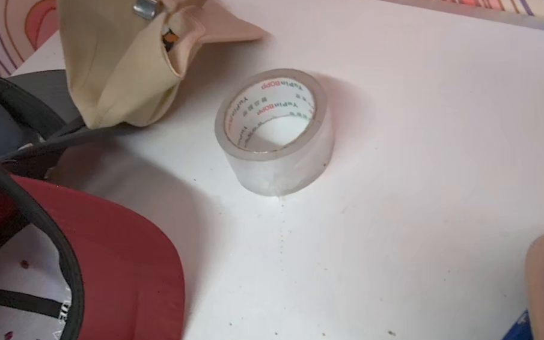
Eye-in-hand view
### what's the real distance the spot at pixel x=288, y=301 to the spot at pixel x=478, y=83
0.246 metres

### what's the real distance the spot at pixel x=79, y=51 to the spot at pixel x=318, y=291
0.358 metres

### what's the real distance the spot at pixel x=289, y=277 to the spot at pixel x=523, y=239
0.168 metres

